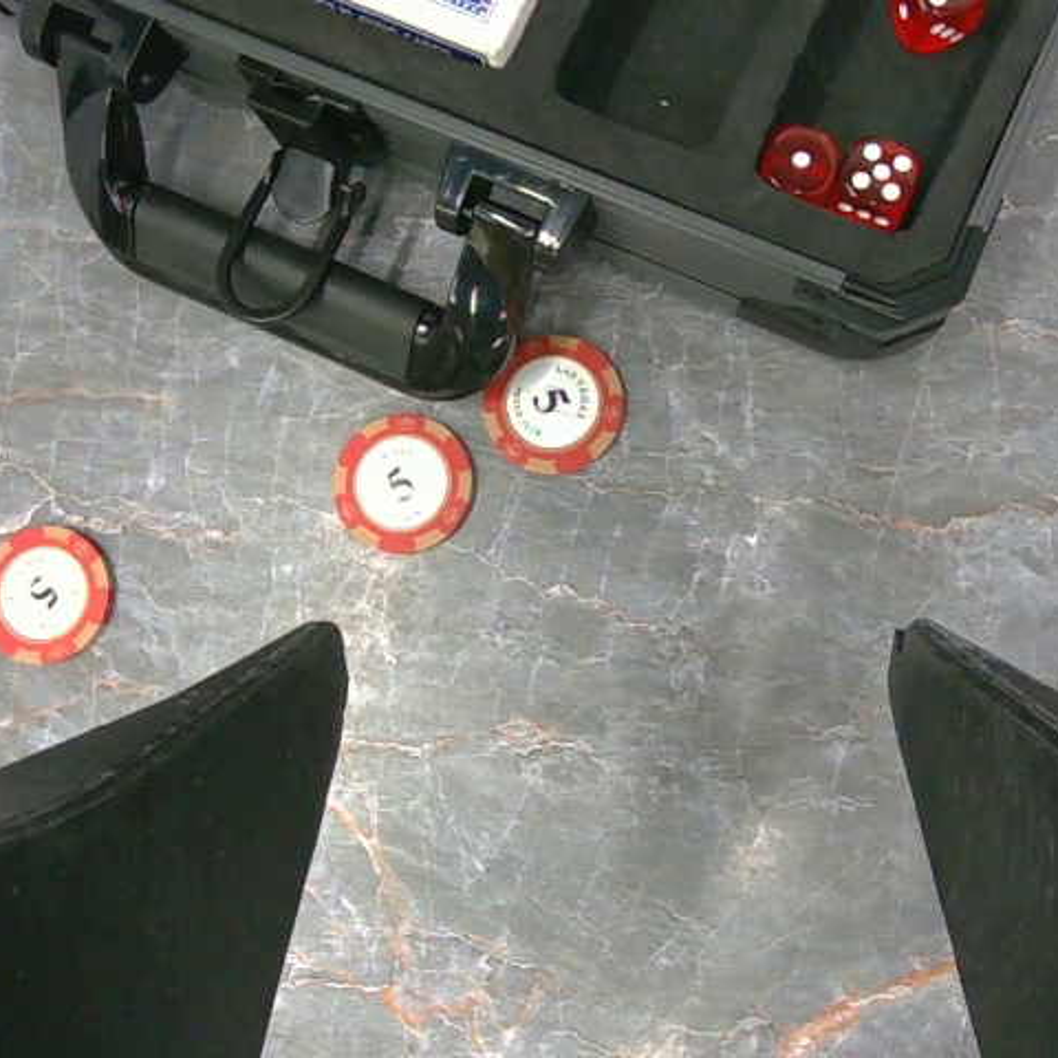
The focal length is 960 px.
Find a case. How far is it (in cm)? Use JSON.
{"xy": [735, 243], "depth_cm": 21.9}
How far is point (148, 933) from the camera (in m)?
0.088
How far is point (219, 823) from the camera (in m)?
0.103
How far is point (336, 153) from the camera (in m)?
0.245
